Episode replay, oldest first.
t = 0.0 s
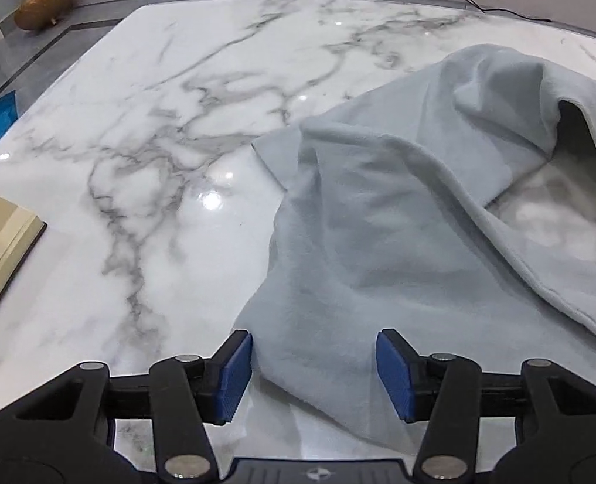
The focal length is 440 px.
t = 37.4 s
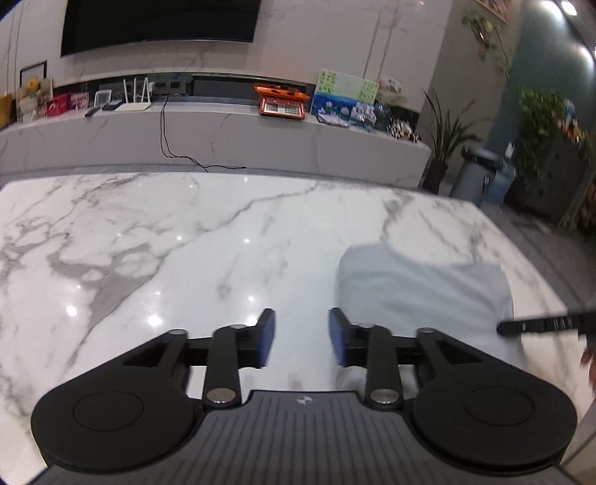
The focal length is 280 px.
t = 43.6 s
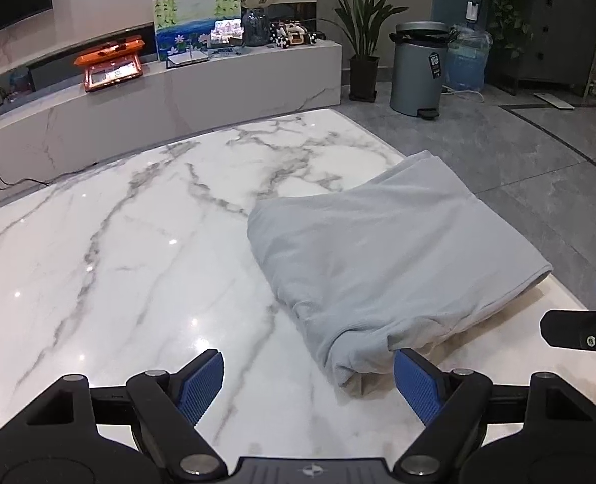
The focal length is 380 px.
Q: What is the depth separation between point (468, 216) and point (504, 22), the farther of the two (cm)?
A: 147.1 cm, approximately.
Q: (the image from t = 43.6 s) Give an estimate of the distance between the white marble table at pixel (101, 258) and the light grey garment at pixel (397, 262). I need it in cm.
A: Looks like 29.0 cm.
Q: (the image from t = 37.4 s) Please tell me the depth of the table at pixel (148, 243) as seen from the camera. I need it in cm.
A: Maybe 30.4 cm.
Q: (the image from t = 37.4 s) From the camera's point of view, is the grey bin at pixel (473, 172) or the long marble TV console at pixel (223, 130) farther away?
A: I think the grey bin.
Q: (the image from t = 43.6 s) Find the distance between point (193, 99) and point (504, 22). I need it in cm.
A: Around 192.7 cm, point to point.
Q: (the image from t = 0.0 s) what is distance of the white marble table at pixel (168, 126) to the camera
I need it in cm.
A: Maybe 28.3 cm.
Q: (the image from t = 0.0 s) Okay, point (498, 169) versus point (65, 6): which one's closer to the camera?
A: It's point (498, 169).
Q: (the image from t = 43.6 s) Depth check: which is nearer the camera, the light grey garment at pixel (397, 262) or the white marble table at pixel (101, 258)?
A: That would be the light grey garment.
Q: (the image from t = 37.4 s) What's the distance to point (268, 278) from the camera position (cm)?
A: I'd say 30.3 cm.
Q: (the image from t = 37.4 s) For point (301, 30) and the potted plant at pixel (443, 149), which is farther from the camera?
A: It's the potted plant at pixel (443, 149).
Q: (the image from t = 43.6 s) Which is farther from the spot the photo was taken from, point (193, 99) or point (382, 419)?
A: The more distant is point (193, 99).
